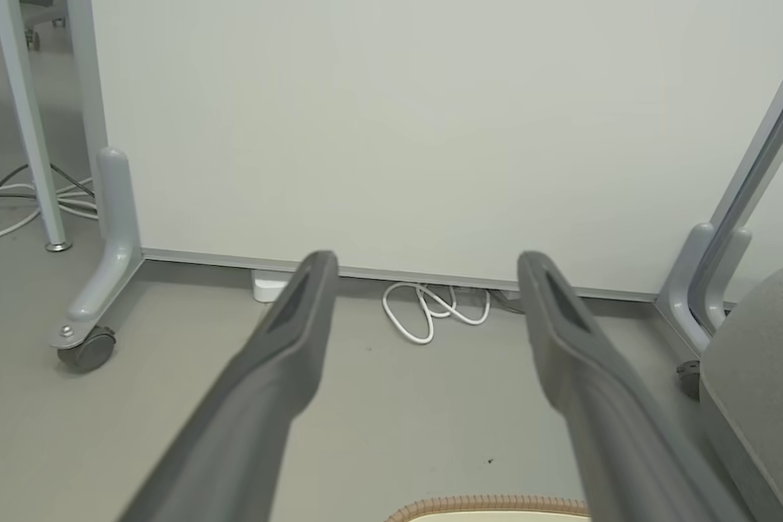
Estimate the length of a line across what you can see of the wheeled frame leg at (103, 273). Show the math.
Actual size ≈ 28.1 cm
Endpoints: (79, 370), (129, 170)
Apparent size = sqrt((129 - 79)^2 + (370 - 170)^2) = 206 px
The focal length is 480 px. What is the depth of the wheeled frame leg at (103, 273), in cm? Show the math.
Depth = focal length * actual size / apparent size = 480 * 28.1 / 206 = 65.5 cm
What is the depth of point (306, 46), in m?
0.623
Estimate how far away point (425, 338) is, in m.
0.806
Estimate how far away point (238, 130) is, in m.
0.670
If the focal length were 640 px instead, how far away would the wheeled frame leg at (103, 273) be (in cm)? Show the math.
Depth = focal length * actual size / apparent size = 640 * 28.1 / 206 = 87.3 cm
